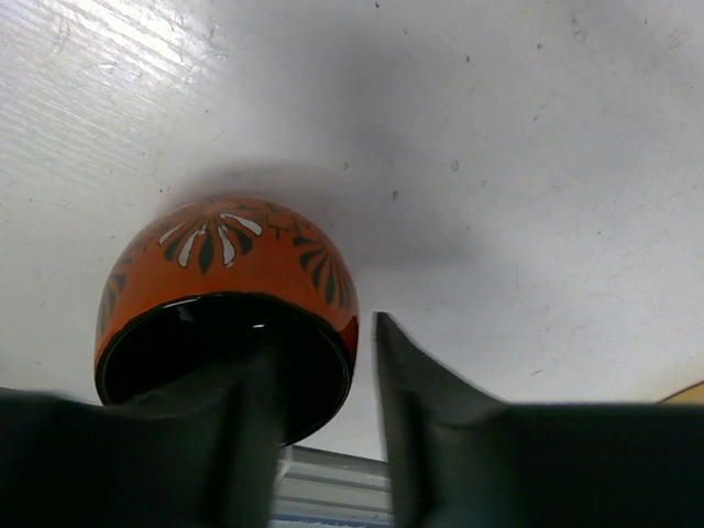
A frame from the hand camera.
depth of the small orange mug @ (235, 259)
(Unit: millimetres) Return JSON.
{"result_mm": 111}

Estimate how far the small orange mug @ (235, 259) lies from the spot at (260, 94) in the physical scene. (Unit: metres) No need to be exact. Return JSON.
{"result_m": 0.06}

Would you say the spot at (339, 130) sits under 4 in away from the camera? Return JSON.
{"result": false}

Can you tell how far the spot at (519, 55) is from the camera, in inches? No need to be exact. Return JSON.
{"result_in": 5}

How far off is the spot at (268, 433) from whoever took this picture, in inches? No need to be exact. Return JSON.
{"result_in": 4}

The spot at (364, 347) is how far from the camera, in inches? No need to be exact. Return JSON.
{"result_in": 8}

